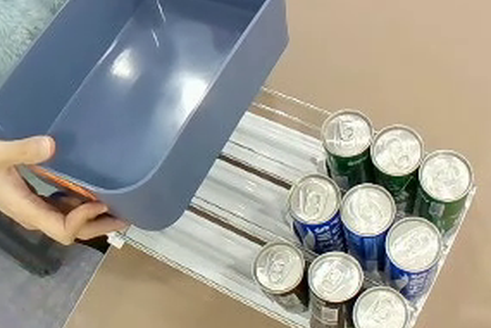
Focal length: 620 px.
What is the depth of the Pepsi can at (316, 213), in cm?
59.4
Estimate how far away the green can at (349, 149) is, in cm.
56.2
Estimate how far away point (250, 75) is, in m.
0.553
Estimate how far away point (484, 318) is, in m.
0.632
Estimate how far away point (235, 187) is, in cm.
76.0
